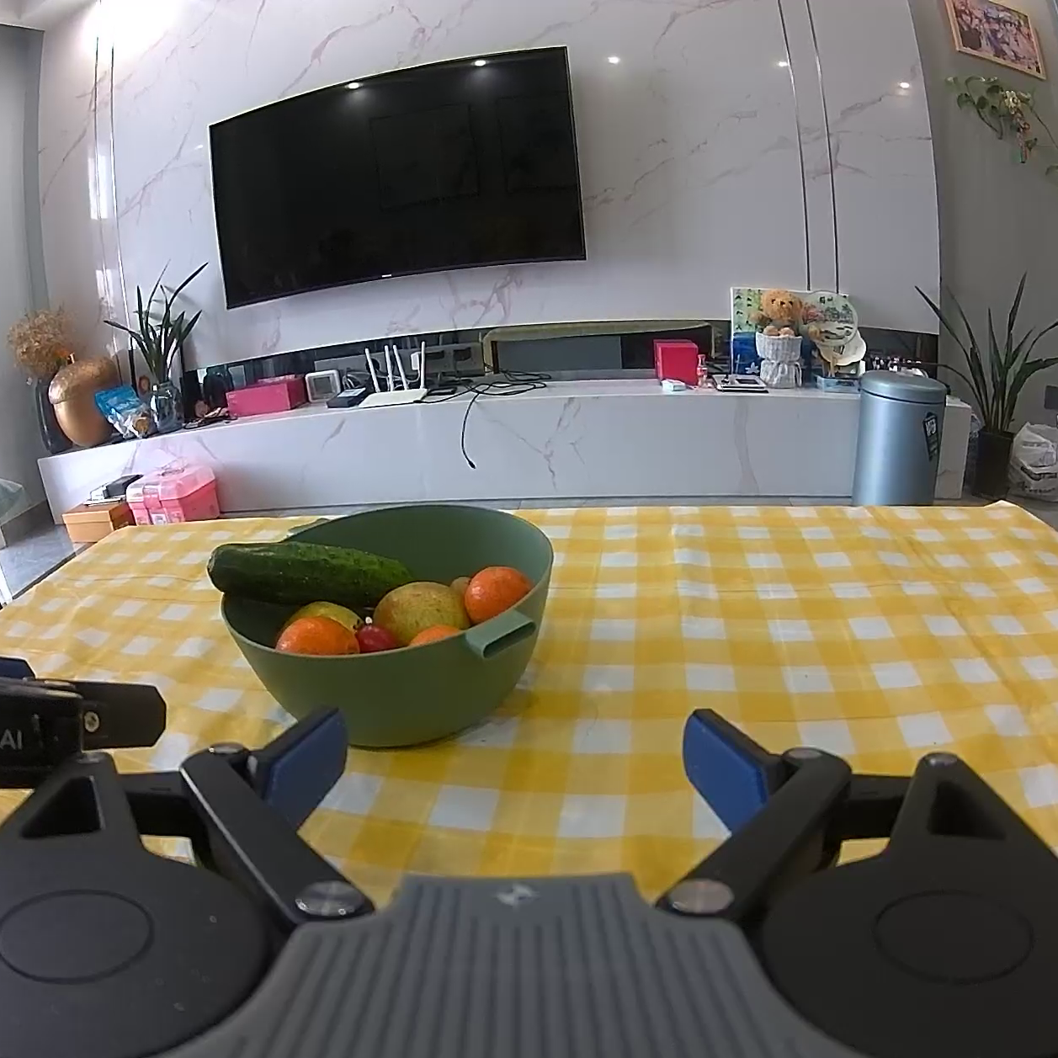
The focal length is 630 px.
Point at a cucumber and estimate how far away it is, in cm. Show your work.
Position in the image: (289, 571)
Opposite edges: (307, 602), (314, 544)
Size in the image = √((314 - 307)² + (602 - 544)²) = 58 px
True size ≈ 3.6 cm
Depth = focal length · true size / size in the image = 630 · 3.6 / 58 = 39.1 cm
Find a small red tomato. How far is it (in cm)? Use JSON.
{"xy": [374, 632], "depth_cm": 34.5}
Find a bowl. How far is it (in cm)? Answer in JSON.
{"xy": [421, 693], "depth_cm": 29.5}
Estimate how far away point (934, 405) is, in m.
1.31
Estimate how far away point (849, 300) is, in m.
1.66
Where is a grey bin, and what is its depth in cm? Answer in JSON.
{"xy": [902, 408], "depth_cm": 133.6}
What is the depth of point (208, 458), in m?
1.95
